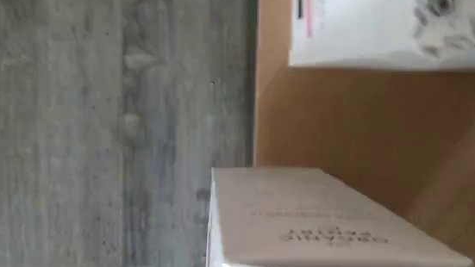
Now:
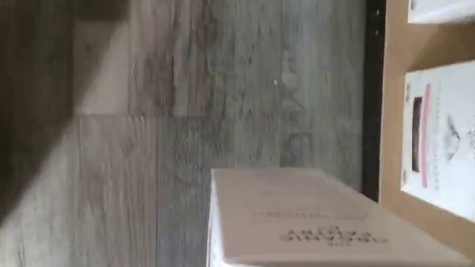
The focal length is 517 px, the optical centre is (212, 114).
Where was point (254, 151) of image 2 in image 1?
[82, 22]
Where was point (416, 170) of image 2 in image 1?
[303, 17]
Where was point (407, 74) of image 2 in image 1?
out of view
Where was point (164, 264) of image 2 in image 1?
out of view
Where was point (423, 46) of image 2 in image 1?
out of view
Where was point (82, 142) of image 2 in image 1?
out of view
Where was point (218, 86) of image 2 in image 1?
out of view
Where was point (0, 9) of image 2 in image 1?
out of view
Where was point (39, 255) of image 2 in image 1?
out of view
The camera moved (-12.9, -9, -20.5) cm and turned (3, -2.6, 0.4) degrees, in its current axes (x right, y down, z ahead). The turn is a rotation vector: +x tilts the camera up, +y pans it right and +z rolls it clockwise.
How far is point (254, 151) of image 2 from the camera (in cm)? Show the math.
Same point in image 1: (82, 22)
Lens distortion: small
Corrected for the turn = (82, 22) rotated by (-3, 2.6, -0.4) degrees = (107, 51)
Disparity in x = 107 - 254 = -147 px
Pixels from centre = 107 - 212 = -105 px
Depth = (focal length * move right - pixels from centre * move ahead) / disparity = (517 * (-12.9) - (-105) * (-20.5)) / (-147) = (-6669.3 - 2152.5) / (-147) = -8821.8 / (-147) = 60.0 cm
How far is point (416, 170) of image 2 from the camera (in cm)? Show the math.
Same point in image 1: (303, 17)
Lens distortion: small
Corrected for the turn = (303, 17) rotated by (-3, 2.6, -0.4) degrees = (326, 43)
Disparity in y = 43 - 170 = -127 px
Pixels from centre = 43 - 114 = -71 px
Depth = (focal length * move down - pixels from centre * move ahead) / disparity = (517 * (-9) - (-71) * (-20.5)) / (-127) = (-4653 - 1455.5) / (-127) = -6108.5 / (-127) = 48.1 cm
